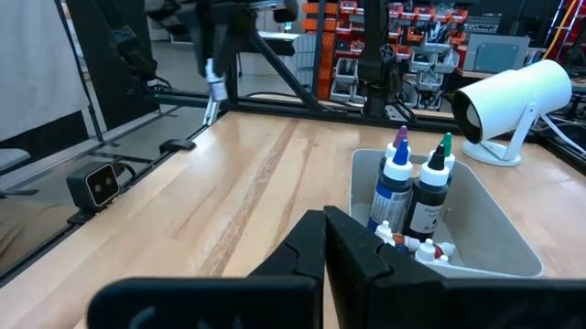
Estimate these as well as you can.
(1) Okay, and how long is the bottle at pixel 430,185 in cm?
Solution: 11 cm.
(2) check: width of the bottle at pixel 430,185 < 1.8 cm?
Solution: No.
(3) How much distance separates the camera from the bottle at pixel 430,185 in cm?
Solution: 31 cm.
(4) Find the distance between the tray at pixel 495,255 and the camera. Measure in cm.
Solution: 27 cm.
(5) dist the tray at pixel 495,255 to the bottle at pixel 430,185 in cm?
Solution: 8 cm.
